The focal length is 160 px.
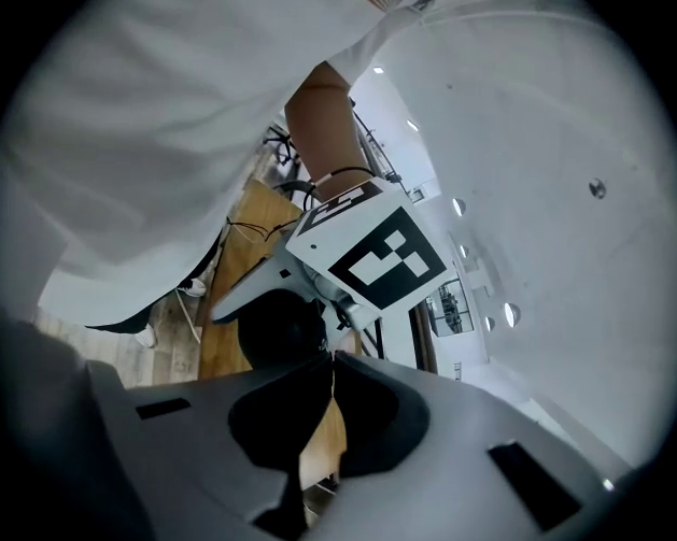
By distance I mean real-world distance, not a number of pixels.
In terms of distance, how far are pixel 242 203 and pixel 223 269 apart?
24.3 cm

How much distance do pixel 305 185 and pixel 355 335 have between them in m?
1.343

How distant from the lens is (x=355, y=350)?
0.636m

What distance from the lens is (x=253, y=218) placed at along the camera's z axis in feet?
1.562

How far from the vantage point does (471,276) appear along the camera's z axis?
16.327ft

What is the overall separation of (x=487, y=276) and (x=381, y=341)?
6.218 meters

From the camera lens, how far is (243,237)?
1.397 ft

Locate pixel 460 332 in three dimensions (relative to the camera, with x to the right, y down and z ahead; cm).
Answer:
(450.8, 229.8, 499.3)

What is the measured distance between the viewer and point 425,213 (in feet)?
20.097

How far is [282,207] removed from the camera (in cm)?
58.2

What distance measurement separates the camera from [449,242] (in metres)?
6.051

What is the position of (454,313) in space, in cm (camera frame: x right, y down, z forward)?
(444.7, 163.5, 535.5)

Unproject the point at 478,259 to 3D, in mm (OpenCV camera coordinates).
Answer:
(5048, -400, 4824)

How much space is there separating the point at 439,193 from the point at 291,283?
680.1cm

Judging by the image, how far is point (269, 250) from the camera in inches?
18.61

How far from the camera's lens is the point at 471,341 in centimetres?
456.1

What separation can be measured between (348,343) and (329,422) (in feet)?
0.956

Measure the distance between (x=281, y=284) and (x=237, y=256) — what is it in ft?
1.077
